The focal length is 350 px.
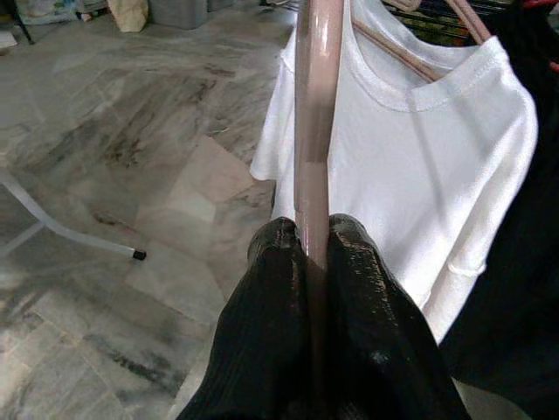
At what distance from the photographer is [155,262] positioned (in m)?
0.979

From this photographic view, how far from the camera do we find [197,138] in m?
1.376

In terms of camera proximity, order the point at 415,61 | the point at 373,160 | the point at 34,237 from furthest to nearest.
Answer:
the point at 34,237
the point at 373,160
the point at 415,61

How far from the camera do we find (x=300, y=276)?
0.068 meters

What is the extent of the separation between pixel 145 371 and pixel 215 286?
253mm

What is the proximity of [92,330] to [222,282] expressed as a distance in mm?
327

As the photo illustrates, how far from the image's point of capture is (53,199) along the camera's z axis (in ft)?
3.646

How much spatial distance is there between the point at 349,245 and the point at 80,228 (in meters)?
1.138

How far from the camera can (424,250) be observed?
0.350 meters

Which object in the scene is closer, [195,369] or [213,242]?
[195,369]

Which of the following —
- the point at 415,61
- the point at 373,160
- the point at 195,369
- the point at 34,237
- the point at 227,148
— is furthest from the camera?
the point at 227,148

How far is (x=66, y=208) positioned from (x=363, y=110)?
101.1cm

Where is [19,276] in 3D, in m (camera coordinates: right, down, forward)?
(-0.676, 0.181, 0.926)

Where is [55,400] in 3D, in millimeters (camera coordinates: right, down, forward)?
(-467, 404, 745)

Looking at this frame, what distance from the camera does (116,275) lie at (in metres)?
0.947

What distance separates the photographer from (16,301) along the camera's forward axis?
88.3cm

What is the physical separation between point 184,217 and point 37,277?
1.345 feet

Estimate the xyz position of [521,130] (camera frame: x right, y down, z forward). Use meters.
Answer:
(0.166, -0.052, 0.239)

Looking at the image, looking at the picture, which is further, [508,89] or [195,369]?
[195,369]

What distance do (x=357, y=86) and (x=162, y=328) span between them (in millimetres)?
722

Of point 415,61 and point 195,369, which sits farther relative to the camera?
point 195,369

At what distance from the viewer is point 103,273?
0.948 meters

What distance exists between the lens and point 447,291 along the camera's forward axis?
1.191 ft
